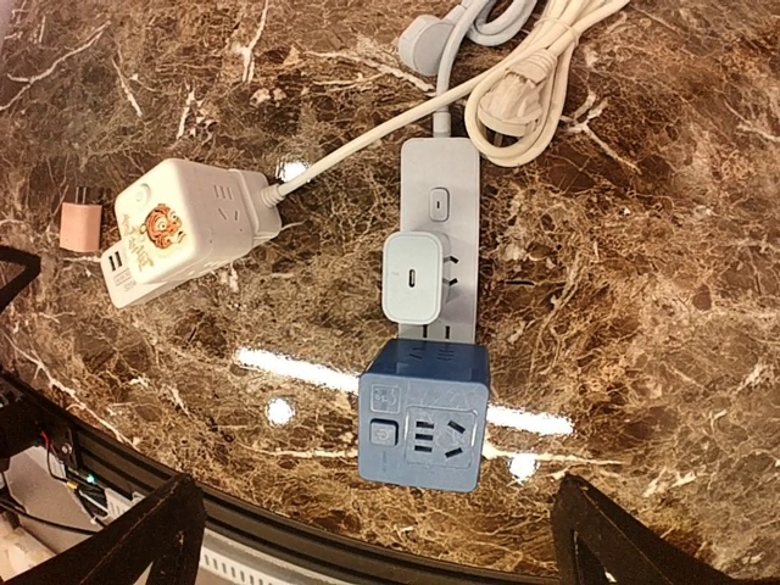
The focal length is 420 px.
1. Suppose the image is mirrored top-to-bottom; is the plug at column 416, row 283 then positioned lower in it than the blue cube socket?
Yes.
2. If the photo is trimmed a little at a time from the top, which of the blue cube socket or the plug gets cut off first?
The plug.
